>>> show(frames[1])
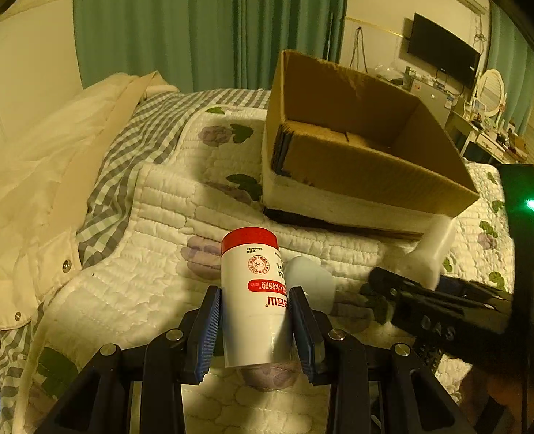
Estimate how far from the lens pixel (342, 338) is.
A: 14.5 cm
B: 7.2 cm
B
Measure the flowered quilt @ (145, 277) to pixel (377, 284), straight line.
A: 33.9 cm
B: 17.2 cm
B
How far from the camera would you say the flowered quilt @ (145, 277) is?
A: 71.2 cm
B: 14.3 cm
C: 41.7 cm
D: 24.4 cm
B
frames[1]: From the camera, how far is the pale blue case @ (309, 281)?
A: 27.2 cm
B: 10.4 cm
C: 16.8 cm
C
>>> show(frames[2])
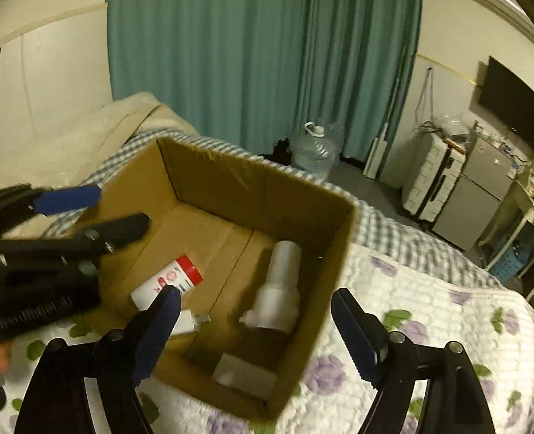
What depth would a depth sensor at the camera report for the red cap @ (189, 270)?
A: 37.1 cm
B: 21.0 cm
B
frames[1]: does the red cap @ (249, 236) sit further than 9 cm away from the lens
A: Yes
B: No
A
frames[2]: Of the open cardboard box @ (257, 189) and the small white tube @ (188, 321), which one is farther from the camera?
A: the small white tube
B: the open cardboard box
B
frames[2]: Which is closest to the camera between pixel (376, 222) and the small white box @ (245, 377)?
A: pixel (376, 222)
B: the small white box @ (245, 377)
B
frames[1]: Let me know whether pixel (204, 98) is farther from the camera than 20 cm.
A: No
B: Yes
B
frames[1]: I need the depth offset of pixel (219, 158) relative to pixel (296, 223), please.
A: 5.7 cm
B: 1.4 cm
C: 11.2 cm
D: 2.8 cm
A
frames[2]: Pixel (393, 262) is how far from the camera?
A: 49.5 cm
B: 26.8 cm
B
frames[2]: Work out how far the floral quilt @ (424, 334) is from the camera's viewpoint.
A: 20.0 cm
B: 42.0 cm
A
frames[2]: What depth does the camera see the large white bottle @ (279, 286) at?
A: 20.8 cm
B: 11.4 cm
A
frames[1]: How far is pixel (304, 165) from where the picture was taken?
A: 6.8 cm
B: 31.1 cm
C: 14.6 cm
C
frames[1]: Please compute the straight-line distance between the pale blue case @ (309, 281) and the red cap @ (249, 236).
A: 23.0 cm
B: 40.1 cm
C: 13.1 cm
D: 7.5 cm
D
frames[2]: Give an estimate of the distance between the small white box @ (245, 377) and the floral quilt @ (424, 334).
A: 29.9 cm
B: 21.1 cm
B
